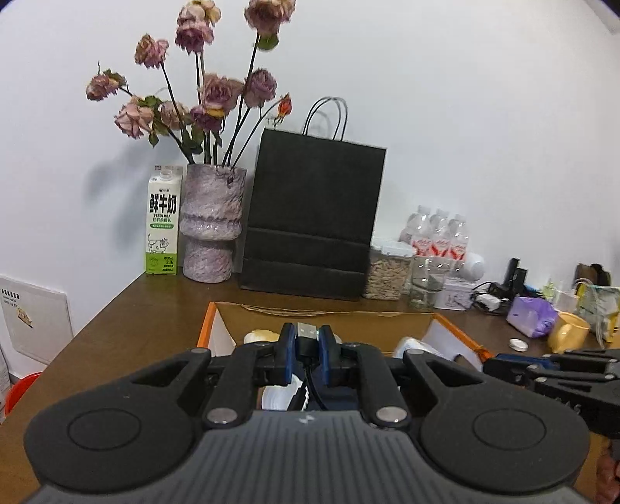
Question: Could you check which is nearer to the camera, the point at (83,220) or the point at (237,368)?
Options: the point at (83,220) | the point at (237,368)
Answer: the point at (237,368)

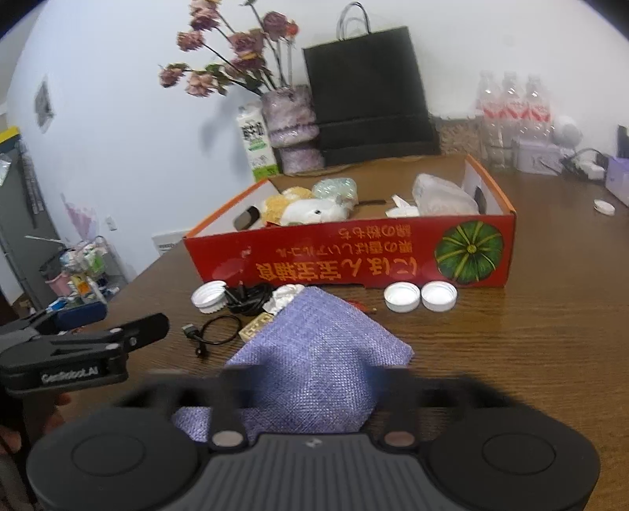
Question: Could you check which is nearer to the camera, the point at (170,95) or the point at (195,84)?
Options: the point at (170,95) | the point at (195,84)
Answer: the point at (195,84)

